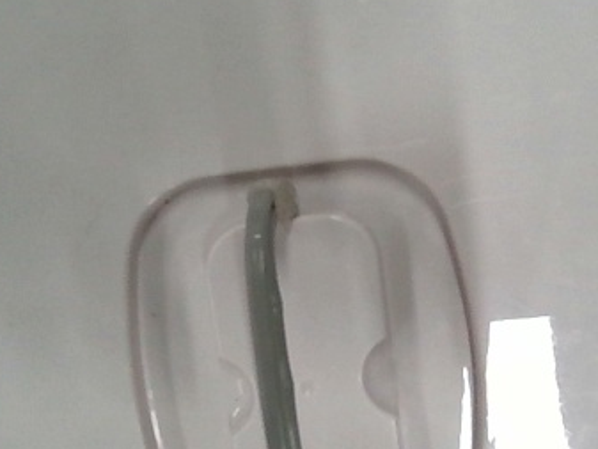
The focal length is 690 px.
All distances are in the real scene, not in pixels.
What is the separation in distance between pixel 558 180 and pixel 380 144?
0.159 ft

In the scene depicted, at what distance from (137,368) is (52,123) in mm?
69

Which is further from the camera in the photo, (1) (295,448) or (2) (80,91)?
(2) (80,91)

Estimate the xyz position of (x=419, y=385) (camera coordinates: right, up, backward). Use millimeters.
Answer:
(34, -45, -188)

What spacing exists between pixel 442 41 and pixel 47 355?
0.137m

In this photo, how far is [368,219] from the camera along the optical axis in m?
0.185

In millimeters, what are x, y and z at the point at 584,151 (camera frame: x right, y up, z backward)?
(76, 20, -177)

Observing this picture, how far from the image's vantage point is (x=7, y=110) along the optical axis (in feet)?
0.626

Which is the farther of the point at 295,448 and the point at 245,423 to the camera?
the point at 245,423

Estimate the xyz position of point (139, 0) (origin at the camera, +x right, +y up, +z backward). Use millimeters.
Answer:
(-40, 57, -185)

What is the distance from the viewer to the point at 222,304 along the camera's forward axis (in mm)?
191

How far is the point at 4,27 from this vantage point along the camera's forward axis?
189 mm

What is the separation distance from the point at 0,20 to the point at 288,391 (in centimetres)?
12.0

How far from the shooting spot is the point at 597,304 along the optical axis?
0.181m

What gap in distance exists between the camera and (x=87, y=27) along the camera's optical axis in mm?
187

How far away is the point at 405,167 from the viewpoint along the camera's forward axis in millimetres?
183

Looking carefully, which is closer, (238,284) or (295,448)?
(295,448)

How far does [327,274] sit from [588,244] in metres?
0.071

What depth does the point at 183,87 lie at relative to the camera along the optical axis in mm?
186

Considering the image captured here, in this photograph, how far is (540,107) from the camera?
0.178 meters
